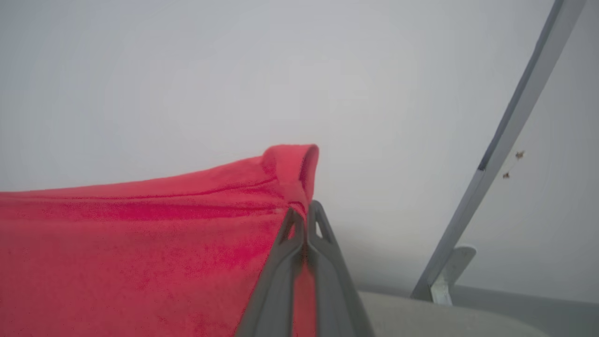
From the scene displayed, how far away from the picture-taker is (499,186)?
1.180 ft

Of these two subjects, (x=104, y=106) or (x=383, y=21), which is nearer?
(x=383, y=21)

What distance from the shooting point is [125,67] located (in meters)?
0.31

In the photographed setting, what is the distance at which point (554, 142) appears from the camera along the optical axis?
0.981ft

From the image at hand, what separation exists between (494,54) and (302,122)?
0.724ft

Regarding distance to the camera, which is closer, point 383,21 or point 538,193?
point 383,21

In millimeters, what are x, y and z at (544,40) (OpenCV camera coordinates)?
(262, -136, 229)

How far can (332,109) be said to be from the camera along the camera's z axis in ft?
0.94

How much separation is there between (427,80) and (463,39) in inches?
1.94

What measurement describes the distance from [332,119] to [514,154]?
27.2 centimetres

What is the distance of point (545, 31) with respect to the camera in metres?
0.22

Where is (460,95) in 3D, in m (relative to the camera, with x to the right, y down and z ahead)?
(0.185, -0.083, 0.259)

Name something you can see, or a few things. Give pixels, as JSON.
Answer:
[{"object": "metal frame post", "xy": [505, 141]}, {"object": "garment", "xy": [141, 243]}]

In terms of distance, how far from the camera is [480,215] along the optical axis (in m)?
0.40

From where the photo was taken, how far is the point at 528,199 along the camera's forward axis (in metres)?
0.36

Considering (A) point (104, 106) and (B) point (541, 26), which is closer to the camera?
(B) point (541, 26)

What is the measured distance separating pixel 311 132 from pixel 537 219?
16.87 inches

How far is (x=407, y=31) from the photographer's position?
233 millimetres
